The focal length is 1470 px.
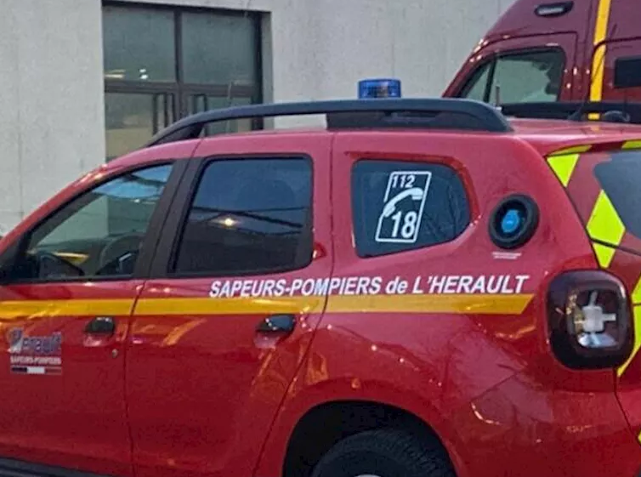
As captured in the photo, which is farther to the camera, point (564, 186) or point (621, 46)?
point (621, 46)

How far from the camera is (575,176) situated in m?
4.49

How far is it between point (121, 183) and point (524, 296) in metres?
2.12

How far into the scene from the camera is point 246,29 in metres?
14.8

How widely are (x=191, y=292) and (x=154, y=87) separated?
912cm

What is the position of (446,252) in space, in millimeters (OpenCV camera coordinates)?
(392, 42, 4556)

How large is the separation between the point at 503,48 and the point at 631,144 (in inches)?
137

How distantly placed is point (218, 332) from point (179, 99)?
9.44 meters

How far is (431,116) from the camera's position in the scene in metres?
4.94

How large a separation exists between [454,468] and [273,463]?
2.54 ft

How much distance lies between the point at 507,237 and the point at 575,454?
2.23 feet

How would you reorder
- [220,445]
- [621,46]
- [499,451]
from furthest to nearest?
[621,46] → [220,445] → [499,451]

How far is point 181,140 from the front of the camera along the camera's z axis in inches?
229

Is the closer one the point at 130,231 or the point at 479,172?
the point at 479,172

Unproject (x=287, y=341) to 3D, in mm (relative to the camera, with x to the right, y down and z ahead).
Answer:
(-109, 342, 4894)

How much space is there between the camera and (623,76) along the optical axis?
7.51 metres

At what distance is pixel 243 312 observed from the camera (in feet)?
16.6

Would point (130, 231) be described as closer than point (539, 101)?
Yes

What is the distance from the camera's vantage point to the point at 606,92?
7.60 metres

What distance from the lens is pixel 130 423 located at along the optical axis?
547cm

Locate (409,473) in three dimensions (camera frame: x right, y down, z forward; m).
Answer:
(0.27, 0.72, 4.49)

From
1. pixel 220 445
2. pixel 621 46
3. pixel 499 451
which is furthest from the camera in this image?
pixel 621 46

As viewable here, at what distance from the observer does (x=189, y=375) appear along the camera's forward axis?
5216 millimetres
